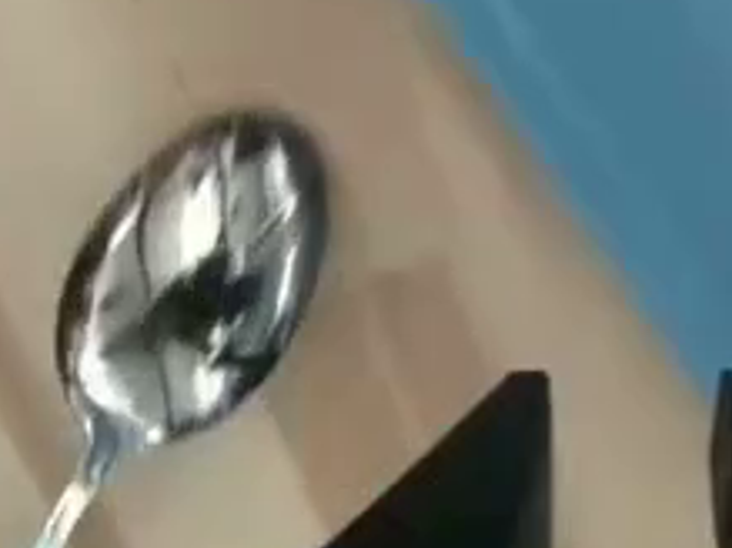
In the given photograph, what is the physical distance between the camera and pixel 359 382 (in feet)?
0.561

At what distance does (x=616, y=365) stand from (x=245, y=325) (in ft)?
0.187

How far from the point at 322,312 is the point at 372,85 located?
3.6 centimetres

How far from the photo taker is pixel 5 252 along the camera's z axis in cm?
16.6

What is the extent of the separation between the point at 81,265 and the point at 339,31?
5.1 cm

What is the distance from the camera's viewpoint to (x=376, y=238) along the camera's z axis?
163mm

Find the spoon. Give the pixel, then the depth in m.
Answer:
(192, 302), 0.166 m

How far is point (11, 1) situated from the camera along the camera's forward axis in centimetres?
15.4

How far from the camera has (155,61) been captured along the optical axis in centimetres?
15.6

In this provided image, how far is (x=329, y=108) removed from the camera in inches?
6.17

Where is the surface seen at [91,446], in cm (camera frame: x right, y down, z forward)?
(-4.1, 2.6, 17.6)

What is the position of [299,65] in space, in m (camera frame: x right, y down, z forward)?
(-0.009, -0.029, 0.155)

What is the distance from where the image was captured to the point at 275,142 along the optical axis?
0.516 ft

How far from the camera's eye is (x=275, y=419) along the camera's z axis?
17.3 cm

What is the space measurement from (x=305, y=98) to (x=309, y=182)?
12 mm
